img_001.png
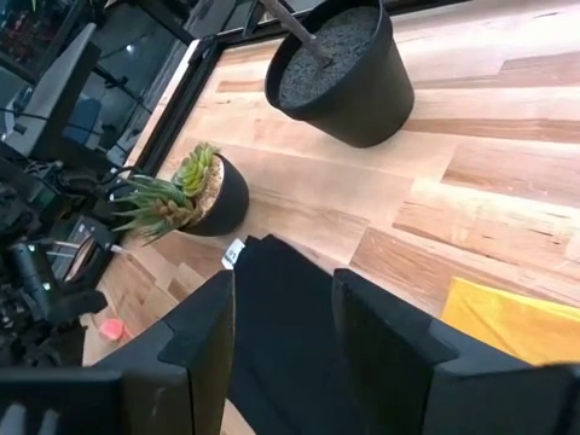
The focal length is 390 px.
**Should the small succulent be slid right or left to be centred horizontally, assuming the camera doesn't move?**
Right

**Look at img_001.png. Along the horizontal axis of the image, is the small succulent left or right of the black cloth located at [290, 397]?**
Left

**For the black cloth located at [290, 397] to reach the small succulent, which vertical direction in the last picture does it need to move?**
Up

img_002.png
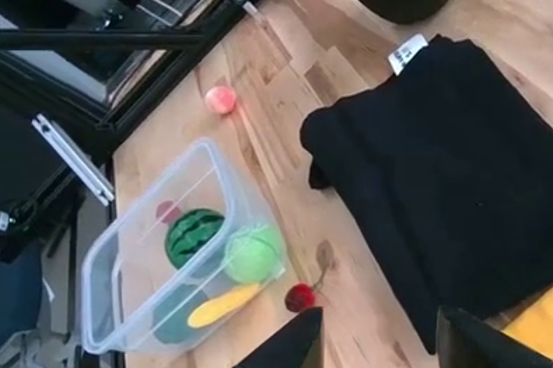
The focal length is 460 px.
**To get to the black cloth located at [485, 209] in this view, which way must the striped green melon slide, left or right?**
Right

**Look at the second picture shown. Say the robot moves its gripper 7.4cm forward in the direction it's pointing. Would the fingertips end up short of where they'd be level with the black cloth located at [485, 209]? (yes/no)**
Yes

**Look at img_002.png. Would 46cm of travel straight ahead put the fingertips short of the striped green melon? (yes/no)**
No

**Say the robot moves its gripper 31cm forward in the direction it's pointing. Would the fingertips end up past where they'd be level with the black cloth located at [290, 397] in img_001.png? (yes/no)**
Yes

